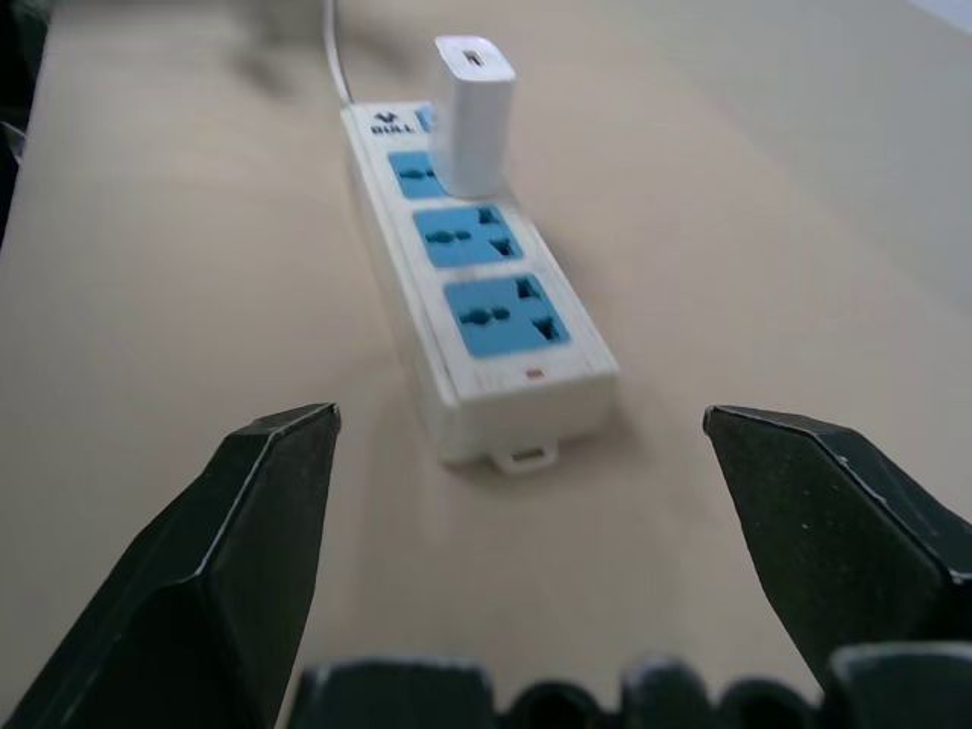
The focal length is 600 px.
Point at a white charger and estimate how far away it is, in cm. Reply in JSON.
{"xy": [474, 94], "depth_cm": 20.3}
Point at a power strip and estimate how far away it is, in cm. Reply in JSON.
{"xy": [508, 360], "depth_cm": 18.0}
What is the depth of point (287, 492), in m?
0.08
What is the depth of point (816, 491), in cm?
7.3
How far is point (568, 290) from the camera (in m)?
0.21
